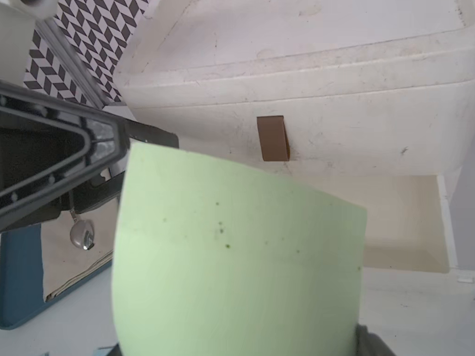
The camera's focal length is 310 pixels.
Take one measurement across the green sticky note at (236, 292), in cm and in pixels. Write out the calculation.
Real span: about 6.2 cm
Endpoints: (111, 287), (360, 297)
Span in the image = sqrt((360 - 111)^2 + (297 - 287)^2) = 249 px
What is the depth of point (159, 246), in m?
0.066
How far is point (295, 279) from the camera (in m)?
0.065
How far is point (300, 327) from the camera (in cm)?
6.6
